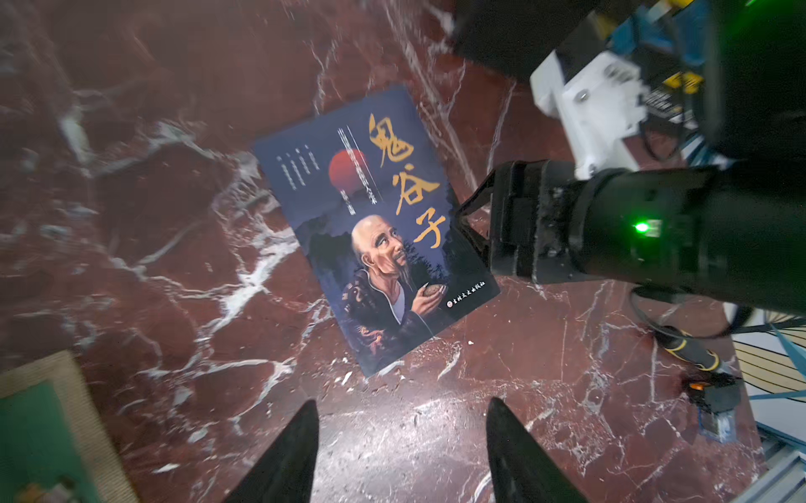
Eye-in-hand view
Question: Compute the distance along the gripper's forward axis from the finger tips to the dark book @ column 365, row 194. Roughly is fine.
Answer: 0.19 metres more.

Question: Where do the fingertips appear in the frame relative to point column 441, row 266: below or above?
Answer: The fingertips appear below point column 441, row 266 in the frame.

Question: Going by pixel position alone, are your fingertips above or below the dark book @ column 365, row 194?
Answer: The fingertips appear below the dark book @ column 365, row 194 in the picture.

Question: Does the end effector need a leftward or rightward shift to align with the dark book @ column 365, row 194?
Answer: The answer is left.

